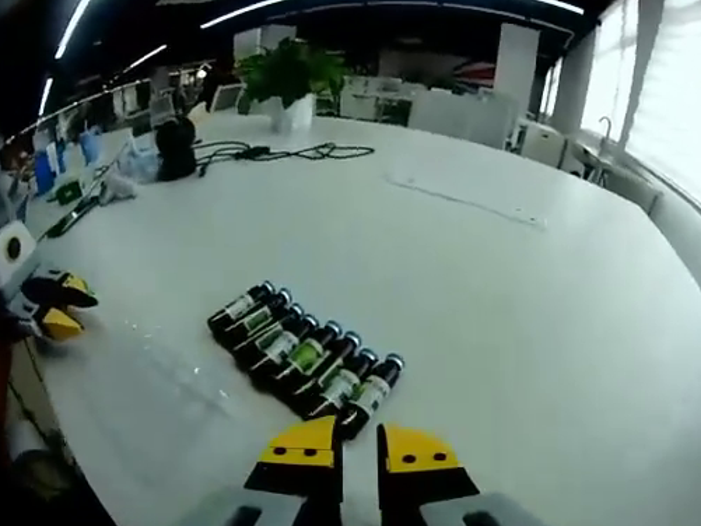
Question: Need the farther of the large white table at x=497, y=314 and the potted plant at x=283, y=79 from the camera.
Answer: The potted plant is the farther one.

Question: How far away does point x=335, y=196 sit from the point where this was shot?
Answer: The camera is 45.9 centimeters from point x=335, y=196.

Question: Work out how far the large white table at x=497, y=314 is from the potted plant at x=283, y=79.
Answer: I get 82.7 centimeters.

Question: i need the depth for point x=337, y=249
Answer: That's 33.7 centimeters.

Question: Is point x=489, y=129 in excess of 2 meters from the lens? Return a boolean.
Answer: False

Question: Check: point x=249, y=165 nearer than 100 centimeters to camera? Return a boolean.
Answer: True

